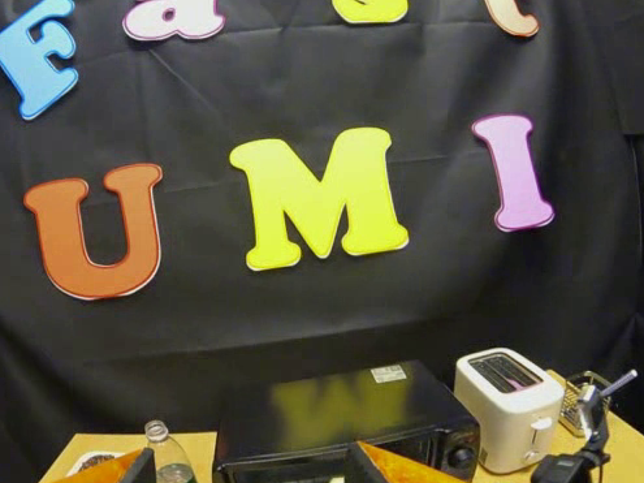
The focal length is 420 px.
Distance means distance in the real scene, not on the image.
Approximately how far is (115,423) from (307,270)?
22.84 inches

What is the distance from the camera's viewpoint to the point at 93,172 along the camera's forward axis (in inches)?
29.39

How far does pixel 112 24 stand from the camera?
2.369 feet

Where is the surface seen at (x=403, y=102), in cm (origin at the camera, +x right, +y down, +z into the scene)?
(18.8, -34.7, 86.0)

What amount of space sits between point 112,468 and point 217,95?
820mm

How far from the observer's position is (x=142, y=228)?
0.766 m

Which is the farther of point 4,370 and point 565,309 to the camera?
point 565,309

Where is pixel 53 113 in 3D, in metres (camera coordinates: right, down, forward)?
(-0.553, -0.327, 0.713)

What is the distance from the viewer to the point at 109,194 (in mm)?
754

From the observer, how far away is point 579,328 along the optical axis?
867 mm

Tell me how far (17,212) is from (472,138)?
100.2 centimetres

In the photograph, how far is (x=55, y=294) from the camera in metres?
0.724

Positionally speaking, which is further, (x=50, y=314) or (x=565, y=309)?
(x=565, y=309)

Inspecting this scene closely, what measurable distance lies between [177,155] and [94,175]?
18.1cm

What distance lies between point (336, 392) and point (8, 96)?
3.103 ft

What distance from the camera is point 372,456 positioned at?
0.413 feet

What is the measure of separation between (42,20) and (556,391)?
1.300 m

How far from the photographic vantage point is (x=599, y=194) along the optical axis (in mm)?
826

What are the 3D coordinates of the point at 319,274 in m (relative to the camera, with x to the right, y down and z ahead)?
(-0.004, 0.073, 0.822)

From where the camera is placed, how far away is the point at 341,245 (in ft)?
2.734
